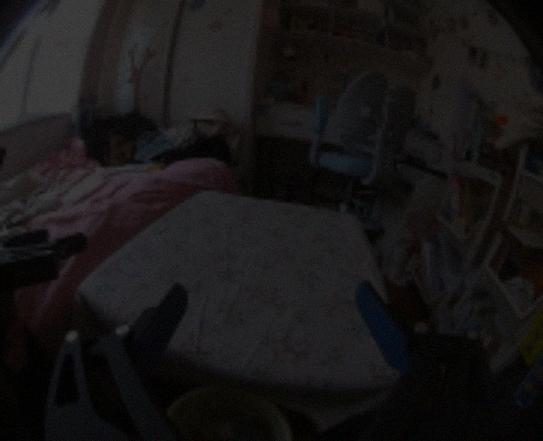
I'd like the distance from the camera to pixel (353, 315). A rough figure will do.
253 mm

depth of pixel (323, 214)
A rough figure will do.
554 mm

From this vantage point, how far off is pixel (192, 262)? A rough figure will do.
333 mm

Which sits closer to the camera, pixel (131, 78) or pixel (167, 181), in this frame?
Pixel (167, 181)

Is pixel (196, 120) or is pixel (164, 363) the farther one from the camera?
Pixel (196, 120)

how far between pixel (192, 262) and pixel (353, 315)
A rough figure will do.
265 mm

